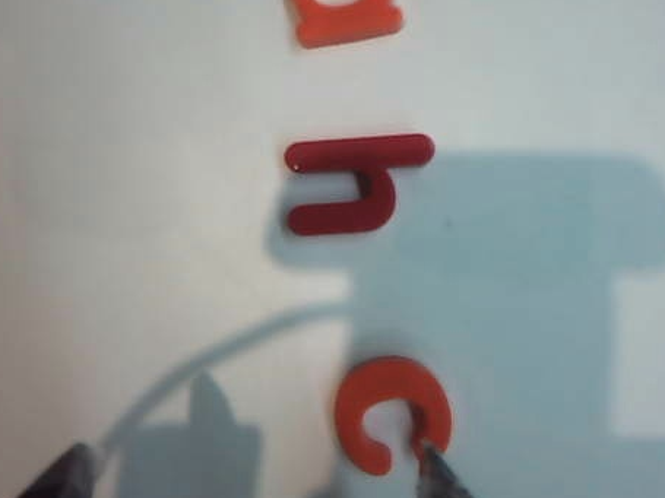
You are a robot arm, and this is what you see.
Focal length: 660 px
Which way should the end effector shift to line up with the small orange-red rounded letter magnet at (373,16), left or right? right
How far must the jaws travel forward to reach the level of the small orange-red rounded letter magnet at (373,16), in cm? around 8.2 cm
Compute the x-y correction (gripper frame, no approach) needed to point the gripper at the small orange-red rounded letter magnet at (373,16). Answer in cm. 2.0 cm right; 4.1 cm up
